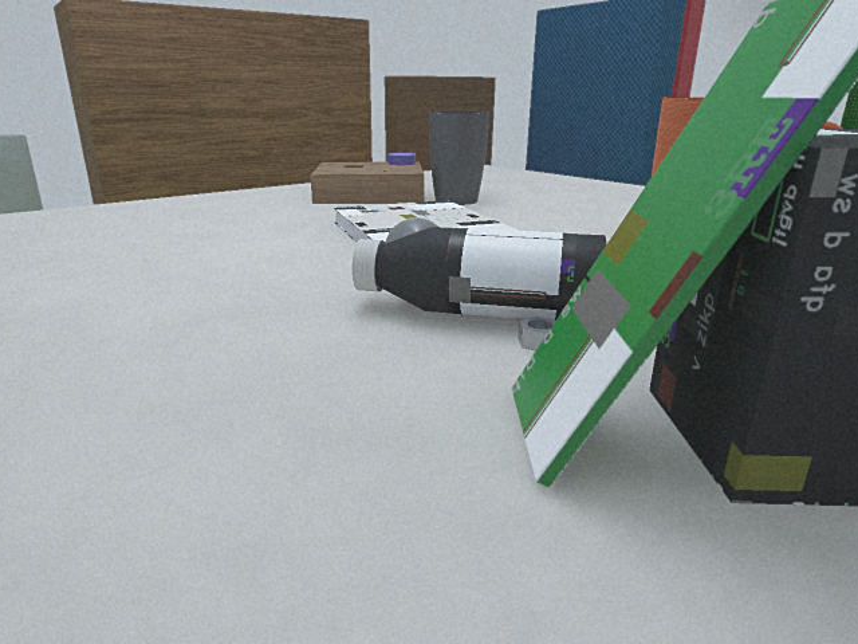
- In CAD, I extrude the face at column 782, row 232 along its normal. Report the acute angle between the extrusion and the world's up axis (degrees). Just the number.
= 90
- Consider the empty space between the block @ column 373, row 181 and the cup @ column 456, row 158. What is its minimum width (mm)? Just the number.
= 9
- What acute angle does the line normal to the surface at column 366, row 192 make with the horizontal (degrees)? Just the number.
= 0
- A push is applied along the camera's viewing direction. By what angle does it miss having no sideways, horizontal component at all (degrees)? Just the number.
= 68
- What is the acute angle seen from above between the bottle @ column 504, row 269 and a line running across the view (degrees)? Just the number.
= 11
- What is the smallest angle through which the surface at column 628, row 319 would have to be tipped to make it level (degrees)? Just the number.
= 63
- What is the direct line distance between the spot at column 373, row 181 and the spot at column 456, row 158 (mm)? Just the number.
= 96
